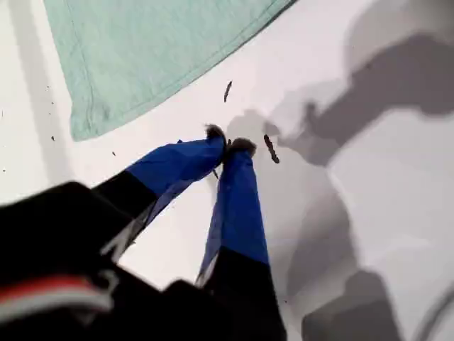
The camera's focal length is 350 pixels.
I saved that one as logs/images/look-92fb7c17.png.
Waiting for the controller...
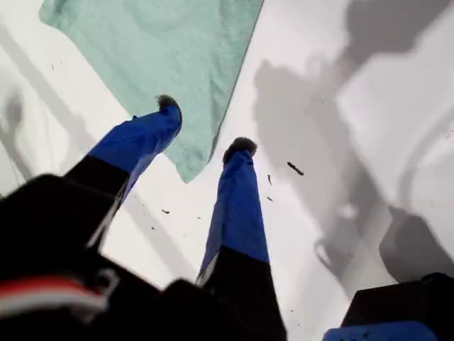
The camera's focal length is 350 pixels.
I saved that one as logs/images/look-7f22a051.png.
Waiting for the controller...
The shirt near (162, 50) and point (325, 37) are 149 mm apart.
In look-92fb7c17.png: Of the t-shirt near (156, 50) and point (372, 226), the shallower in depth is point (372, 226).
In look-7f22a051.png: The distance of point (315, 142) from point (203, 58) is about 117 mm.
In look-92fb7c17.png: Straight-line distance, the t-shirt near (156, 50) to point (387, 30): 120 mm.
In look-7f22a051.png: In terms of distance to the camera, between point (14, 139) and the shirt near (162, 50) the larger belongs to point (14, 139).
